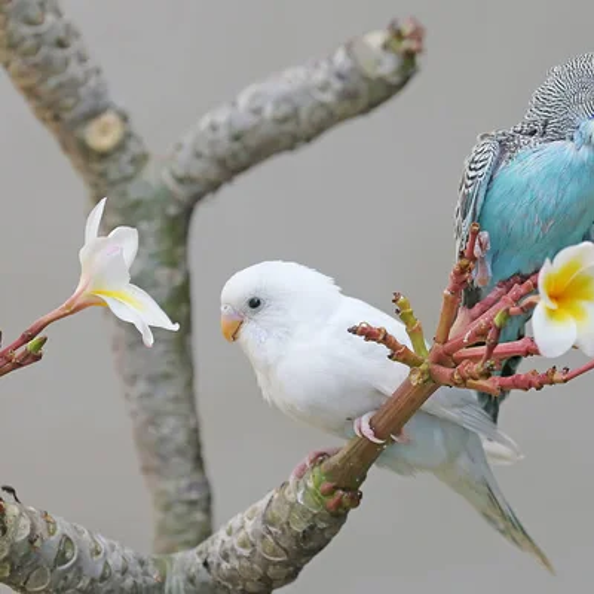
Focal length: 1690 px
Question: what depth is the white budgerigar at (360, 383) at
Answer: approximately 68.3 cm

Question: what depth is the blue budgerigar at (547, 174) at
Answer: approximately 60.2 cm

Question: Across, is the white budgerigar at (360, 383) bigger than 10 cm? (Y/N)
Answer: N

